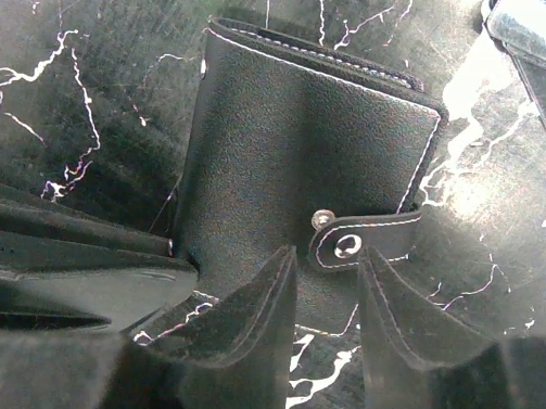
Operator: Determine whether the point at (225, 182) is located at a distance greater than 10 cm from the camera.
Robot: yes
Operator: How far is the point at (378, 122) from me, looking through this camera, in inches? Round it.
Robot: It's roughly 6 in from the lens.
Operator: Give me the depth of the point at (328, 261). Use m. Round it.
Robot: 0.17 m or so.
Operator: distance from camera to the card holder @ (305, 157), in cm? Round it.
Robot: 16 cm from the camera.
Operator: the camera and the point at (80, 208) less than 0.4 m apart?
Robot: yes
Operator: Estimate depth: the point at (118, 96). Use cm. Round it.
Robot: Looks like 18 cm.
